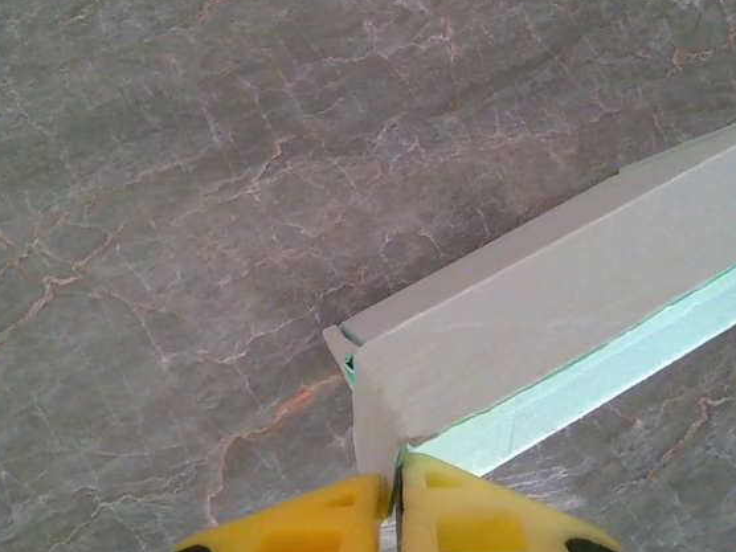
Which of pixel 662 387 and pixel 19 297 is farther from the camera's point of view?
pixel 662 387

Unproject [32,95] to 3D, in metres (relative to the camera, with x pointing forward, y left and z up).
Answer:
(0.209, 0.132, 0.071)

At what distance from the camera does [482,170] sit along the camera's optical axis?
0.228 metres

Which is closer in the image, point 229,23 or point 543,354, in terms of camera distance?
point 543,354

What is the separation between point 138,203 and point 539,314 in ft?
0.563

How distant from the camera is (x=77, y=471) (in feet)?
0.676

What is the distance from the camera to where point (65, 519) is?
0.205m

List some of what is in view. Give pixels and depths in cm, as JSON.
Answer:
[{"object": "box", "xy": [560, 303], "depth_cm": 10.3}]

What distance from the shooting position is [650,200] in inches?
4.67

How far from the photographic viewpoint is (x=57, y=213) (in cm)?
20.8

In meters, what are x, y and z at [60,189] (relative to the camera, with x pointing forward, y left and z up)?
(0.209, 0.122, 0.034)

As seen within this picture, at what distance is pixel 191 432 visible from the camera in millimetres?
211

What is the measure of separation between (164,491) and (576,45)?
10.31 inches

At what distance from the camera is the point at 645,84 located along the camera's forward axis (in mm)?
238

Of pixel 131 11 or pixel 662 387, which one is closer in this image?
pixel 131 11

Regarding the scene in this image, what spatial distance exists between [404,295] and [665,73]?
16.2 centimetres

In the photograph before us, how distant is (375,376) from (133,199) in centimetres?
16.0

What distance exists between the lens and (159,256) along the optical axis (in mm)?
212
